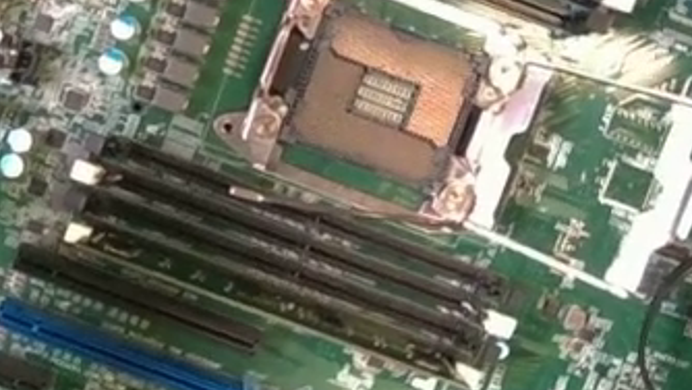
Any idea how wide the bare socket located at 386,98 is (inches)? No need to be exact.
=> 2
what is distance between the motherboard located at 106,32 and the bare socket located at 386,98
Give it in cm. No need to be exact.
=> 10
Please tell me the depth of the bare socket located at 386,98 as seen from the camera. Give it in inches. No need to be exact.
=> 11
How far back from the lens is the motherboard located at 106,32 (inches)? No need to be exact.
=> 11
